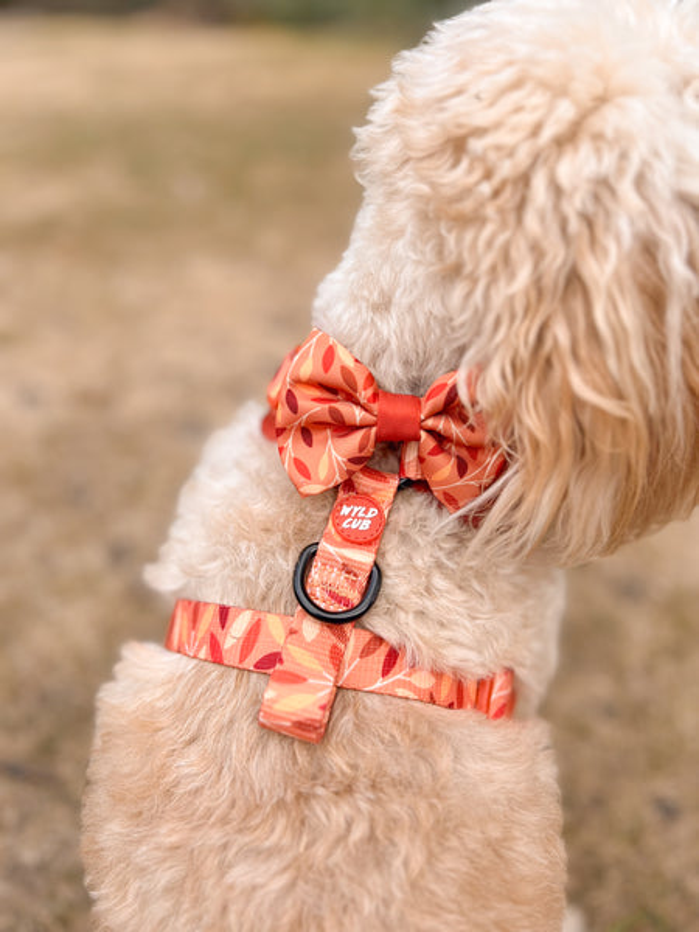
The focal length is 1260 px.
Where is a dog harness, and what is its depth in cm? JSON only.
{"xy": [350, 541], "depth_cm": 60.5}
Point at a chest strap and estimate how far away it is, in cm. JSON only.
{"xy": [328, 628], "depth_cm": 60.0}
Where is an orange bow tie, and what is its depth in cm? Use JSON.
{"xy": [368, 417], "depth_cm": 60.6}
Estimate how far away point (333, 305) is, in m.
0.637
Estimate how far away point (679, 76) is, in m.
0.557
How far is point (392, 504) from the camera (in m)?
0.627
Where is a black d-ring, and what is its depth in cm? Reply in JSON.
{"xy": [323, 612], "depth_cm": 59.5}
